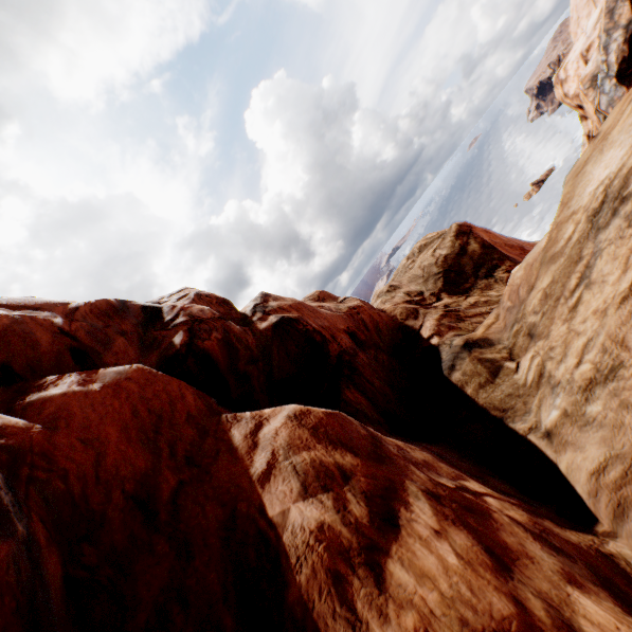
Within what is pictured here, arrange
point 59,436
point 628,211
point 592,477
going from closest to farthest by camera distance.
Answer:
point 59,436 → point 592,477 → point 628,211

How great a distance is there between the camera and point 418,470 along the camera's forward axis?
5.22 meters

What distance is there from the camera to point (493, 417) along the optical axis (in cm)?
814

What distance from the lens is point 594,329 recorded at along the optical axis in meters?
5.99

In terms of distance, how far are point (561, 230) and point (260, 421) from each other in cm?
810

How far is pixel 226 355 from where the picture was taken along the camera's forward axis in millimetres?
8783

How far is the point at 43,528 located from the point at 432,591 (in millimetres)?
3449

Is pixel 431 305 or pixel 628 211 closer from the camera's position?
pixel 628 211

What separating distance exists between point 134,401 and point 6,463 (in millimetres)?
1802

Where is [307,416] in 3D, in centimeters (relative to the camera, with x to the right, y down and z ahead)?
(-13, 166, 561)

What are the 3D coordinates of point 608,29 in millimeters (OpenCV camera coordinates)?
(18938, -18575, 21394)

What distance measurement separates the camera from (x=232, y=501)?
4.29 m

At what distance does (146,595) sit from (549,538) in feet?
14.7

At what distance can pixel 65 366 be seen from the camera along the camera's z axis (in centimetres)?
651

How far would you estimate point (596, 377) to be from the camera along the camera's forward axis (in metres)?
5.68

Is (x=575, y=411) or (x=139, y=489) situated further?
(x=575, y=411)

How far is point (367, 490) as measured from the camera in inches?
163

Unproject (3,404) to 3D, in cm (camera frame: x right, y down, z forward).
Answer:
(-380, 109, 423)

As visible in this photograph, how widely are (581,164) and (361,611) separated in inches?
398

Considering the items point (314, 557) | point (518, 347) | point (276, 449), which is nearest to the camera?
point (314, 557)

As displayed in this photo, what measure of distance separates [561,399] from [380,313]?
9.38m

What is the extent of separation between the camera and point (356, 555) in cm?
328

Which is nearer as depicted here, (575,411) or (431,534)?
(431,534)
